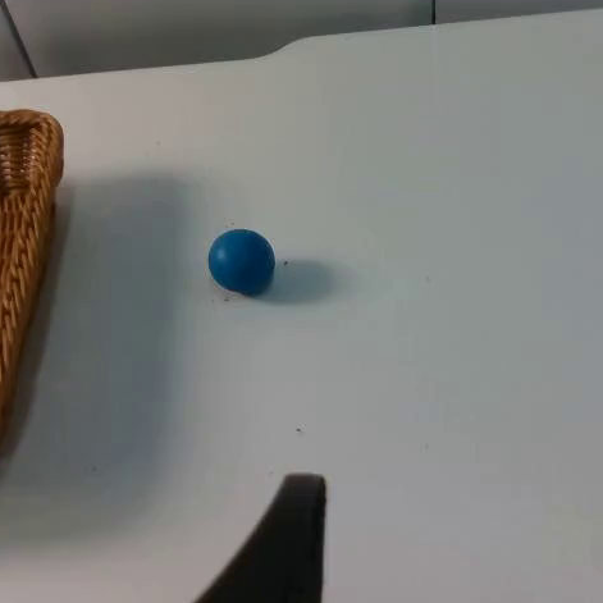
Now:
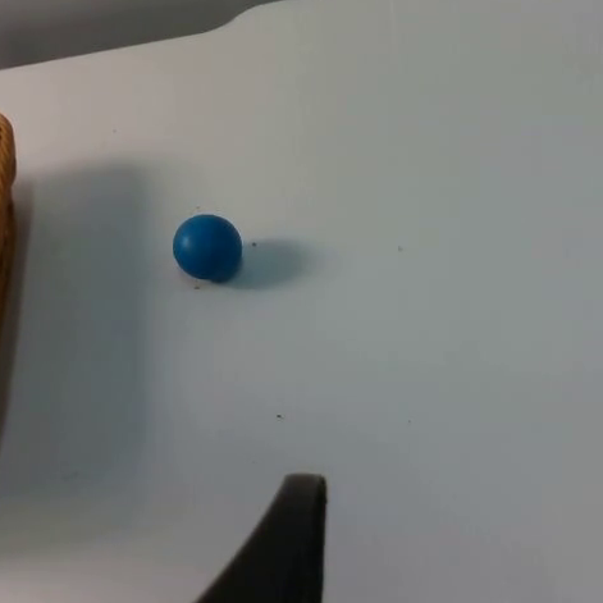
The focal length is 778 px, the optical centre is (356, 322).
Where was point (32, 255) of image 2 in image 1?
[69, 254]
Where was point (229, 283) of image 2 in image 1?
[260, 297]
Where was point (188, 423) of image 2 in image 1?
[209, 428]
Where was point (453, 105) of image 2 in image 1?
[489, 145]
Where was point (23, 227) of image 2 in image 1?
[63, 227]
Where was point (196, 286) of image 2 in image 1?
[227, 298]
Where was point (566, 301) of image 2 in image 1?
[589, 341]
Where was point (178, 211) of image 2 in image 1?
[215, 223]
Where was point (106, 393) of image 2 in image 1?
[131, 393]
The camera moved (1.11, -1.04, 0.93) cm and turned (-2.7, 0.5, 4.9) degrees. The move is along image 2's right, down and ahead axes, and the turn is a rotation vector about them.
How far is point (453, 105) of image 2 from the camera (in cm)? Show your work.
Match in image 1: (489, 145)
Lens distortion: small
With the camera's turn undone = (489, 145) rotated by (2.7, -0.5, -4.9) degrees = (466, 96)
Parallax in x = 466 - 453 = 13 px
Pixels from centre = 466 - 356 = 110 px
Depth = (focal length * move right - pixels from centre * move ahead) / parallax = (778 * 1.11 - 110 * 0.93) / 13 = (863.58 - 102.3) / 13 = 761.28 / 13 = 58.6 cm
